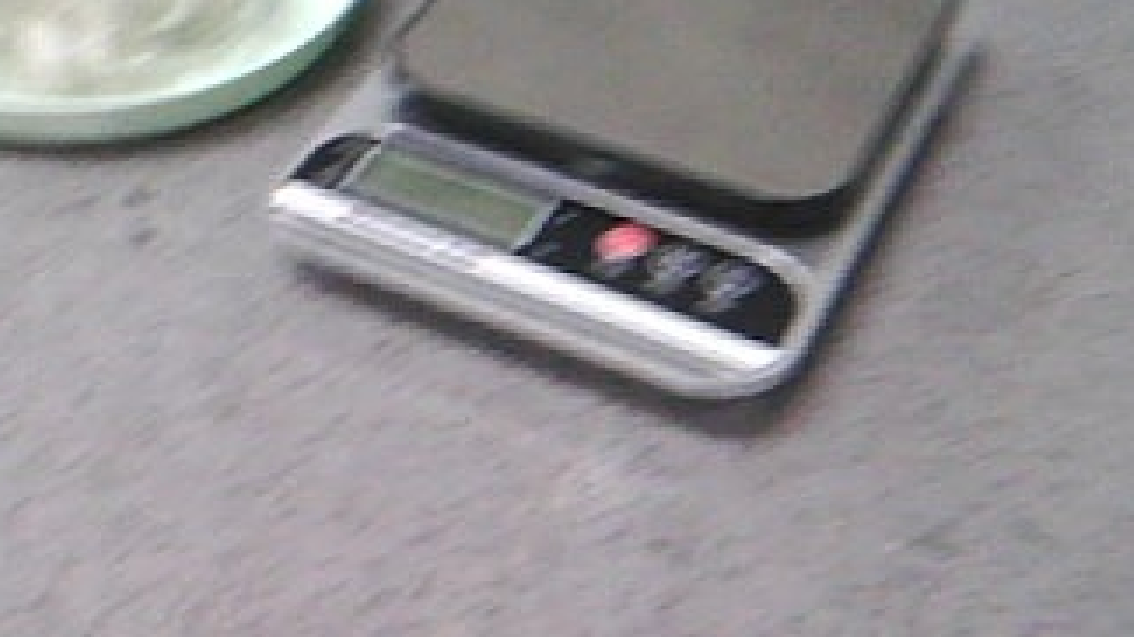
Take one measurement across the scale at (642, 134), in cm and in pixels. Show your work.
True size: about 14.2 cm
Opposite edges: (409, 23), (893, 199)
Apparent size = sqrt((893 - 409)^2 + (199 - 23)^2) = 515 px
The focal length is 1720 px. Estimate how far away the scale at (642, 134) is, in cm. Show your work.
Depth = focal length * true size / apparent size = 1720 * 14.2 / 515 = 47.4 cm
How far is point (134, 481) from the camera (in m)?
0.421
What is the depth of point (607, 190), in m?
0.463
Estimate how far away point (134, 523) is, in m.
0.412
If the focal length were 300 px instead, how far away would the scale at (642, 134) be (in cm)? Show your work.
Depth = focal length * true size / apparent size = 300 * 14.2 / 515 = 8.3 cm
